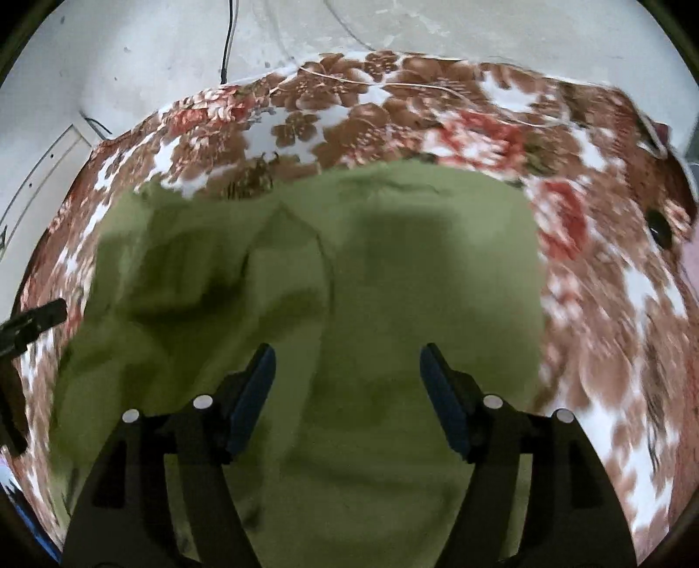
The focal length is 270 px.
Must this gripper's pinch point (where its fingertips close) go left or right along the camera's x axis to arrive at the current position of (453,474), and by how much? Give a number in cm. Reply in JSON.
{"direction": "right", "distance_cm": 8.0}

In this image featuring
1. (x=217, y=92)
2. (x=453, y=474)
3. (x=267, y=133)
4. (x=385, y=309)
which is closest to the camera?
(x=453, y=474)

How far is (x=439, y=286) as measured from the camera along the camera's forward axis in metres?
0.240

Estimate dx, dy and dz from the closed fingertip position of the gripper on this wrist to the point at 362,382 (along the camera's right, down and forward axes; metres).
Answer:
(0.010, 0.044, 0.078)

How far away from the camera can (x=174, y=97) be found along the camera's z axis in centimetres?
53.6

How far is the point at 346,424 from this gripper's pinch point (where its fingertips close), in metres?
0.098

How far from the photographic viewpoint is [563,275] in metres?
0.236

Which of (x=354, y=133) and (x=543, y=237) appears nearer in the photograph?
(x=543, y=237)

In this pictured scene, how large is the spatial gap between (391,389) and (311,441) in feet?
0.255

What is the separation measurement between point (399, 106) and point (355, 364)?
1.297 ft

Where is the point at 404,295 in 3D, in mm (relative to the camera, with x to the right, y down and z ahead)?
(51, 11, 241)

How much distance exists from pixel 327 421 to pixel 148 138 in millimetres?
805

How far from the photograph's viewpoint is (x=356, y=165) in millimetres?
349

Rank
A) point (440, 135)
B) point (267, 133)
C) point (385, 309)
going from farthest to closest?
point (267, 133) → point (440, 135) → point (385, 309)

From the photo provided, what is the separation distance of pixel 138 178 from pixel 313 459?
661 millimetres

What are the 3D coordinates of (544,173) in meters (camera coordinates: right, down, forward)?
(0.289, -0.162, 0.296)

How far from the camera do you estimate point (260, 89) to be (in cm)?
47.3

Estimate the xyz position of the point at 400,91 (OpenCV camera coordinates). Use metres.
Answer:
(0.092, -0.335, 0.380)

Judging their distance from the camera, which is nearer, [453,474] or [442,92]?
[453,474]

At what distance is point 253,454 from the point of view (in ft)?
0.594

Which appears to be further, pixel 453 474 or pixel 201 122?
pixel 201 122

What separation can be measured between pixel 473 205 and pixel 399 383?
207 millimetres

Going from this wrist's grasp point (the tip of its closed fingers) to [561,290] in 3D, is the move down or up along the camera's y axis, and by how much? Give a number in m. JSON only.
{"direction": "up", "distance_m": 0.028}

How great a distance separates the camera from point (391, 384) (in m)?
0.204

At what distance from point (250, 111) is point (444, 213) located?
451mm

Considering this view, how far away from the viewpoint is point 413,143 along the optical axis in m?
0.341

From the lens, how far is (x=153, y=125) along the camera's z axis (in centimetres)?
53.4
